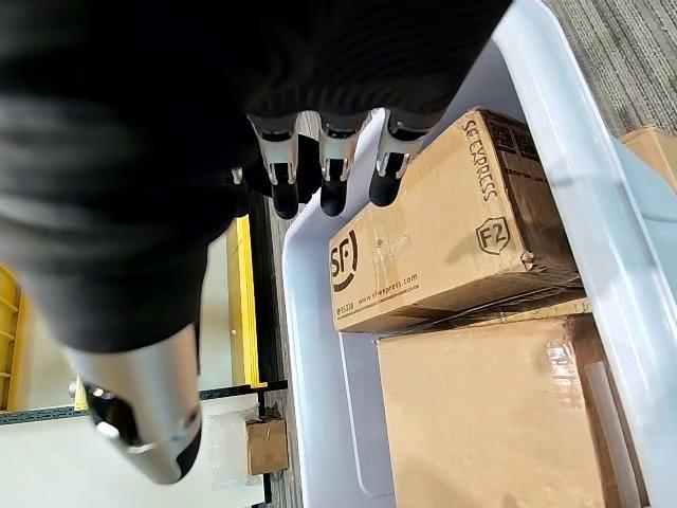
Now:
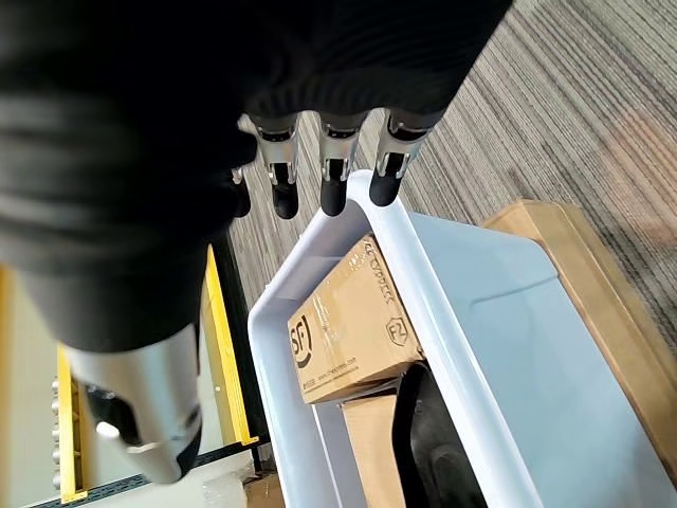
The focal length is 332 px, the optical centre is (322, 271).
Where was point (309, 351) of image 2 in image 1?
[352, 272]
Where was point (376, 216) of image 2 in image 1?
[521, 36]
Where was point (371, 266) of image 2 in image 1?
[471, 150]
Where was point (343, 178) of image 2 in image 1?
on the gripper
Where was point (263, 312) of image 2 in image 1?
[303, 230]
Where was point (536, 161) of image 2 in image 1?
[659, 100]
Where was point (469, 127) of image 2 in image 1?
[578, 56]
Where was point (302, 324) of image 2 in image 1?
[348, 241]
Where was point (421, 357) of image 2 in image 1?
[524, 267]
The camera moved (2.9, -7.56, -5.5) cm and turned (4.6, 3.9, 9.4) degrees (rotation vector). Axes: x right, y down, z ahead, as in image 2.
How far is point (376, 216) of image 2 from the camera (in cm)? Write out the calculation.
Same point in image 1: (521, 36)
Lens distortion: small
Without the rotation = (521, 36) rotated by (-4.6, -3.9, -9.4) degrees = (447, 56)
Shift in y = 56 - 216 = -160 px
Pixels from centre = 56 - 271 = -215 px
Depth = (focal length * move down - pixels from centre * move ahead) / shift = (332 * (-7.56) - (-215) * (-5.5)) / (-160) = (-2509.92 - 1182.5) / (-160) = -3692.42 / (-160) = 23.1 cm
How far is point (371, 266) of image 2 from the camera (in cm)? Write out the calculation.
Same point in image 1: (471, 150)
Lens distortion: small
Without the rotation = (471, 150) rotated by (-4.6, -3.9, -9.4) degrees = (423, 162)
Shift in y = 162 - 266 = -104 px
Pixels from centre = 162 - 271 = -109 px
Depth = (focal length * move down - pixels from centre * move ahead) / shift = (332 * (-7.56) - (-109) * (-5.5)) / (-104) = (-2509.92 - 599.5) / (-104) = -3109.42 / (-104) = 29.9 cm
